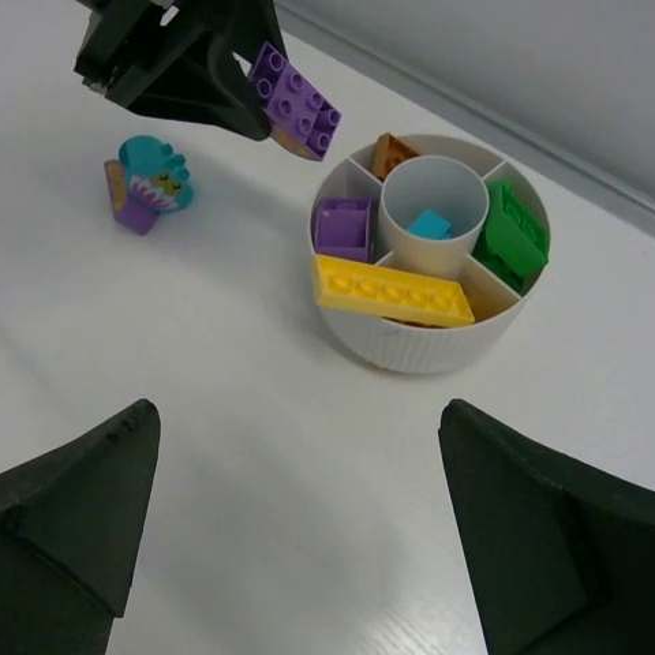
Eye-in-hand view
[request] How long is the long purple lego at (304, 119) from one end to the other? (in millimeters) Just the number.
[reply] 59
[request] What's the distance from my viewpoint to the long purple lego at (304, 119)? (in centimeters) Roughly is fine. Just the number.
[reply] 30
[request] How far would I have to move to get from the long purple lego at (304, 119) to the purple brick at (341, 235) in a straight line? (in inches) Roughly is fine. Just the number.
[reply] 3
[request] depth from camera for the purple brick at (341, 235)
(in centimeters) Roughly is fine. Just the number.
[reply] 33
